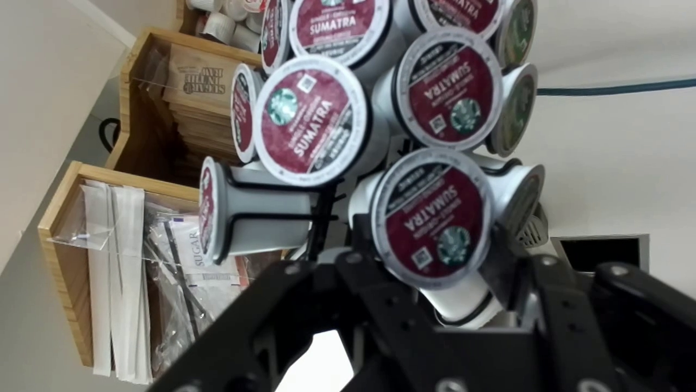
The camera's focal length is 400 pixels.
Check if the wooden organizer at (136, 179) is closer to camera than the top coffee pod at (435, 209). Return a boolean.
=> False
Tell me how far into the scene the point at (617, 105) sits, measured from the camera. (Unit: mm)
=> 504
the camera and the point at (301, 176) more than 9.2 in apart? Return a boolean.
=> False
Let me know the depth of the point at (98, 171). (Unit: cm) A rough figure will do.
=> 29
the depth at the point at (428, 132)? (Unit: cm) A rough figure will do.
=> 15
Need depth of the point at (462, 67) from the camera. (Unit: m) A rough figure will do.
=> 0.15
